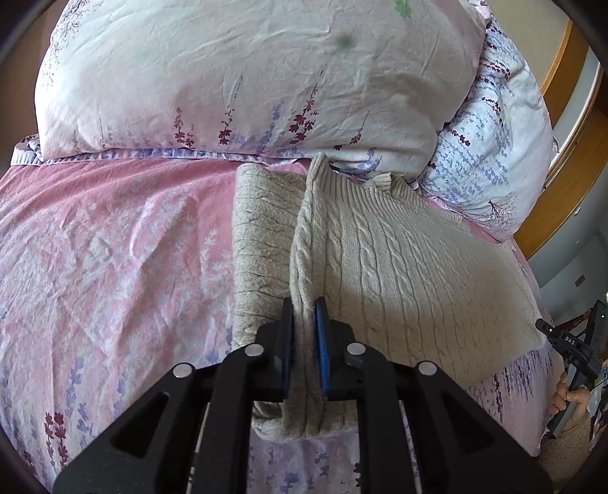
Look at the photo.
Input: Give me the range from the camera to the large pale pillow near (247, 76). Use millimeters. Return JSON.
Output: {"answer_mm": 129}
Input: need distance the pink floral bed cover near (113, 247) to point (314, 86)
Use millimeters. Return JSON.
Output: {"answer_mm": 184}
